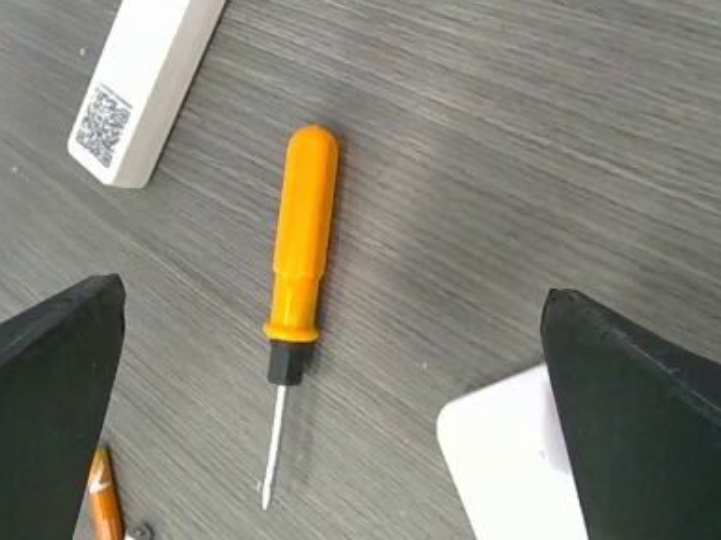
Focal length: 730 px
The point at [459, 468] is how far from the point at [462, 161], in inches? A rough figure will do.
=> The distance is about 4 inches.
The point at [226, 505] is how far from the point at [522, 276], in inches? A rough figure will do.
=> The distance is about 6 inches.
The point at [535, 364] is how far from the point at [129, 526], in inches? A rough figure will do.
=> The distance is about 8 inches.
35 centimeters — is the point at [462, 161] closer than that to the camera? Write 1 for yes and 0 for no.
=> 1
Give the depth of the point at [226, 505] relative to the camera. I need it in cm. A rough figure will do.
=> Estimated at 29 centimeters.
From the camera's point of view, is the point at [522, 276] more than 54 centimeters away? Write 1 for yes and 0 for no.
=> 0
